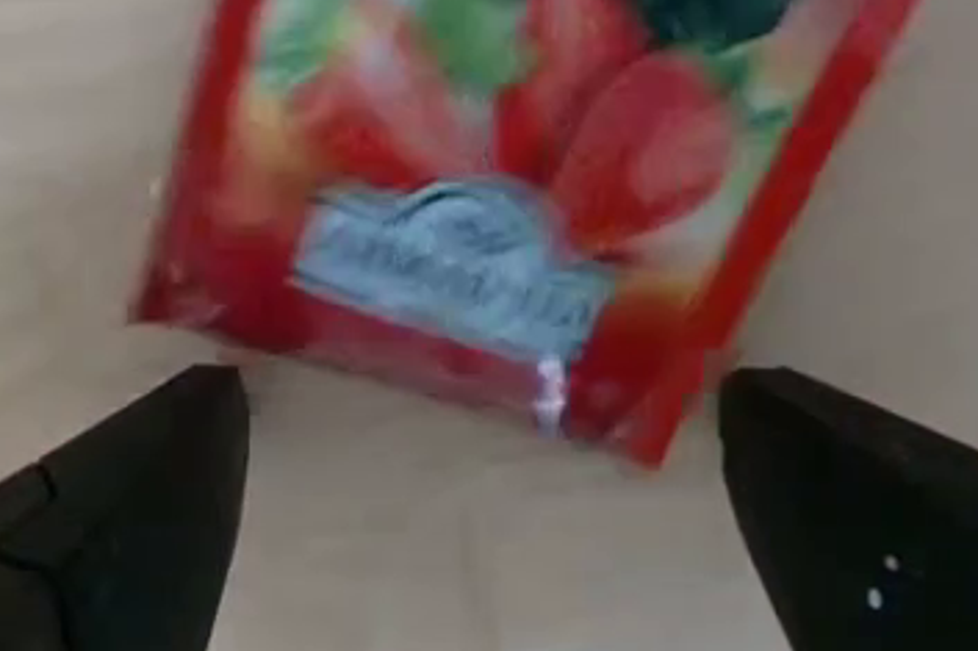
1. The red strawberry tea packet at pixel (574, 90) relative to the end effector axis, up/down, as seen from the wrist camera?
up 3.6cm
